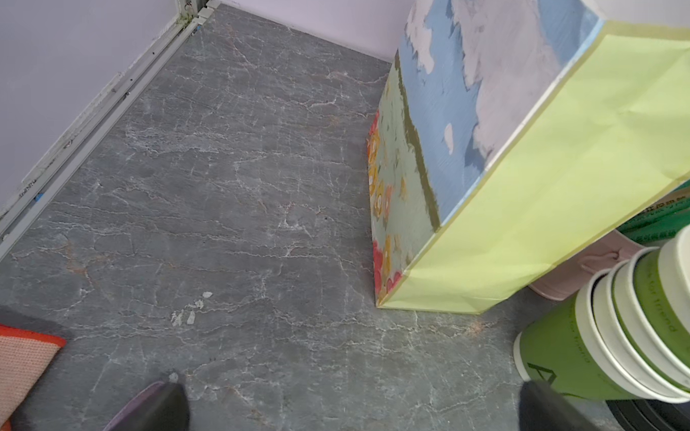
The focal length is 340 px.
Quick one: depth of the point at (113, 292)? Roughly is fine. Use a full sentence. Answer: The camera is separated from the point at (113, 292) by 29 cm.
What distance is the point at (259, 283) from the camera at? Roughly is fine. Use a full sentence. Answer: The camera sees the point at (259, 283) at a depth of 32 cm.
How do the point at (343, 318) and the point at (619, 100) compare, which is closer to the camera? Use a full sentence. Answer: Depth-wise, of the point at (343, 318) and the point at (619, 100), the nearer is the point at (619, 100).
